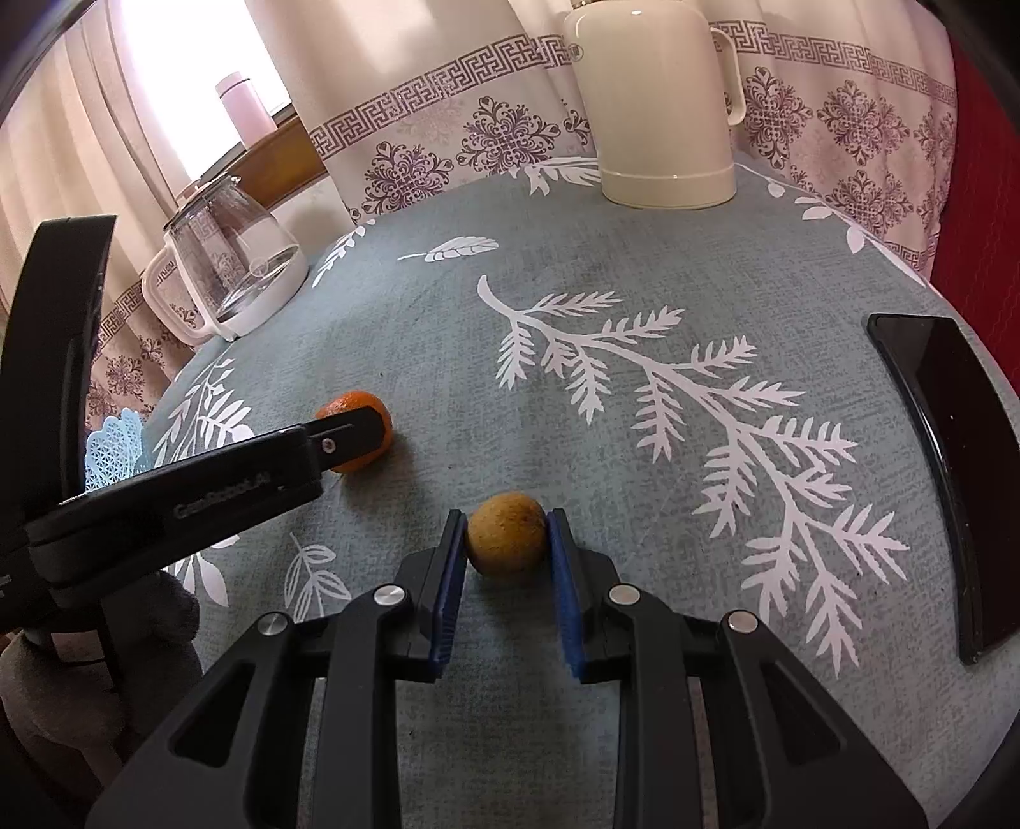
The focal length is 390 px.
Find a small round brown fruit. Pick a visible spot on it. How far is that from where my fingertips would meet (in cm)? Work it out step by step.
Where the fingertips would meet: pixel (510, 528), depth ≈ 12.9 cm
Small round brown fruit: pixel (508, 542), depth ≈ 10.7 cm
Forward = object depth − fingertip depth = 10.7 − 12.9 = -2.2 cm
Right of the fingertips ≈ -0.1 cm
Down from the fingertips ≈ -0.2 cm
Distance = √(forward² + right² + down²) = √((-2.2)² + (-0.1)² + (-0.2)²) = 2.2 cm
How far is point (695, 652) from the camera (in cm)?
6.2
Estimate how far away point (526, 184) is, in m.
0.370
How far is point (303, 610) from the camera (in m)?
0.139
